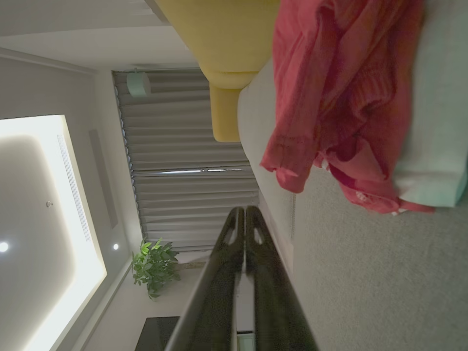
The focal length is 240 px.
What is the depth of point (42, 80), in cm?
235.3
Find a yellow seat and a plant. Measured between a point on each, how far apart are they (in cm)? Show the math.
Yellow seat: at (224, 27), depth ≈ 61.1 cm
Plant: at (154, 261), depth ≈ 341.3 cm
Difference in the image plane ≈ 183.3 cm
Depth difference = 341.3 - 61.1 = 280.2 cm
Total distance = sqrt(difference in the image plane^2 + depth difference^2) = sqrt(183.3^2 + 280.2^2) = 334.8 cm
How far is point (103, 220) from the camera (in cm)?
343.0
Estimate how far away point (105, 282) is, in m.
3.35
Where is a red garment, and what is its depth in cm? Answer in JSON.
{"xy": [345, 42], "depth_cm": 11.3}
